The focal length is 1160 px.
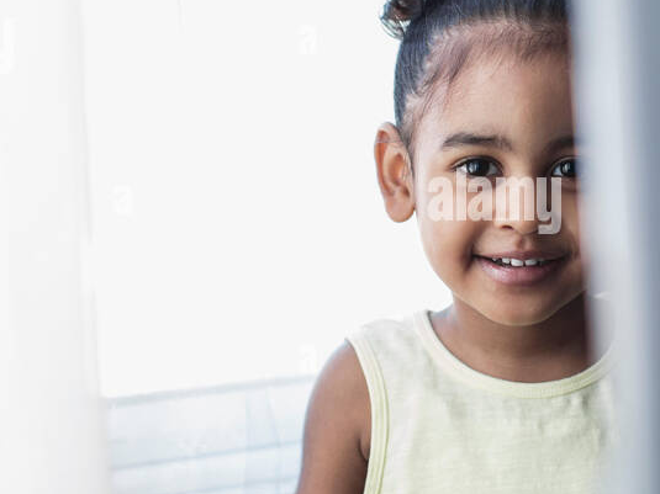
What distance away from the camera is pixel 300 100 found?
2.99 ft

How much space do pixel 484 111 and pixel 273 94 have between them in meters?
0.16

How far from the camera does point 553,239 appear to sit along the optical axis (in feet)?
2.96

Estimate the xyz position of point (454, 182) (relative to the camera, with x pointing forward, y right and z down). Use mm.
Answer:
(906, 98, -50)

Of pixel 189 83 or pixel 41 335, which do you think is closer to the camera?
pixel 41 335

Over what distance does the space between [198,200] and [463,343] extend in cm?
25

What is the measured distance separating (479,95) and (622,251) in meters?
0.20

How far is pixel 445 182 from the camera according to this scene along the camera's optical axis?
91cm

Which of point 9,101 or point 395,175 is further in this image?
point 395,175

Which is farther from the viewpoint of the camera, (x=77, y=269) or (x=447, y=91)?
(x=447, y=91)

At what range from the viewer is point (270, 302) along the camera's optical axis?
0.92 metres

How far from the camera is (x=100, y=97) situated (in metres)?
0.86

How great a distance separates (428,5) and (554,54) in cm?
11

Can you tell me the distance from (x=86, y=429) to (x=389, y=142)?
35cm

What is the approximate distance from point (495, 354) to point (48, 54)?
441 mm

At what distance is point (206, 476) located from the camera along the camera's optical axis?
94 centimetres

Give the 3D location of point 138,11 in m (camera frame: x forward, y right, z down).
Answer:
(0.87, -0.14, -0.17)

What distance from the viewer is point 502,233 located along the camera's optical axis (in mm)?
896

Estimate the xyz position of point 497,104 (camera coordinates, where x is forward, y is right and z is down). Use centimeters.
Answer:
(89, 13, -11)

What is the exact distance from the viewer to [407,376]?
3.14 ft

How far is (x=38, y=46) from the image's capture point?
708 millimetres
